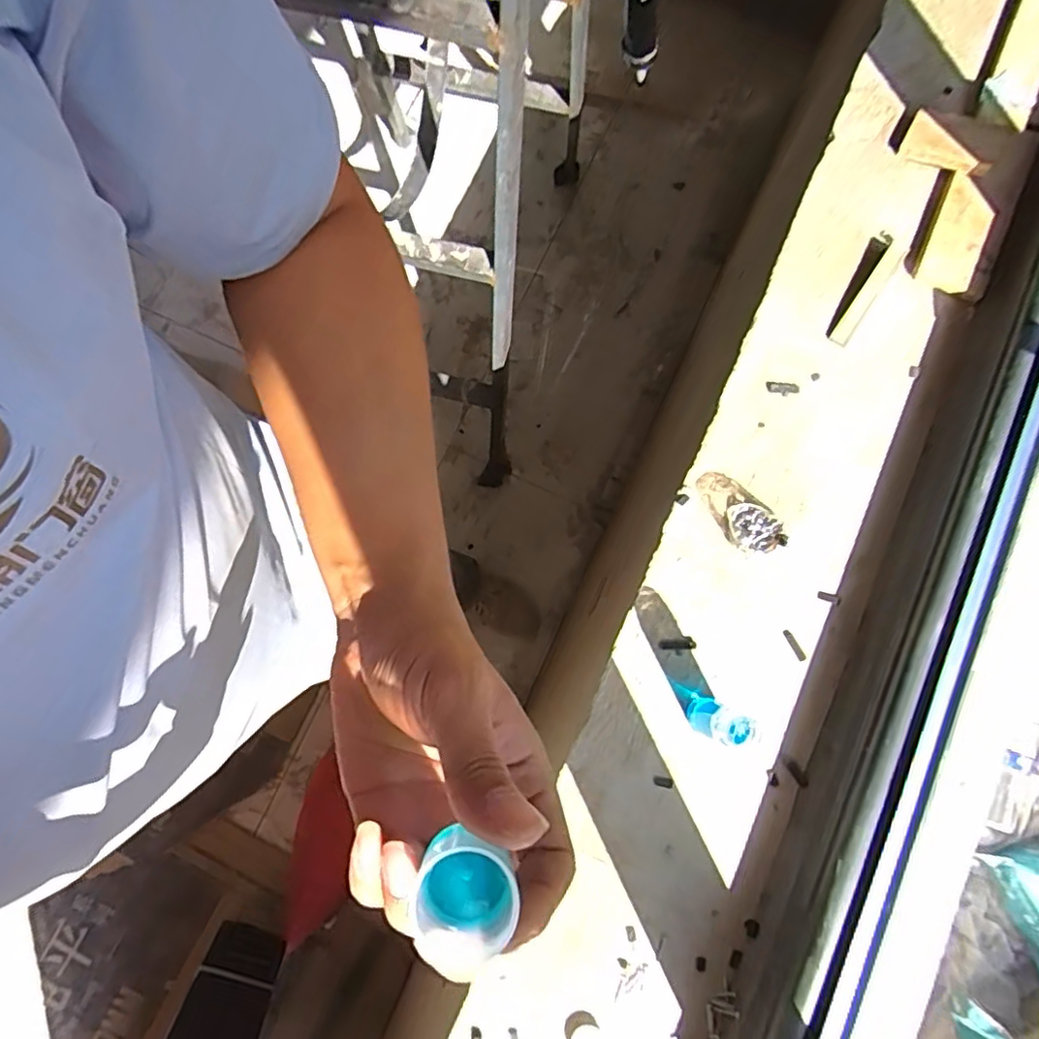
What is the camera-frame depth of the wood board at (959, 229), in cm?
68.0
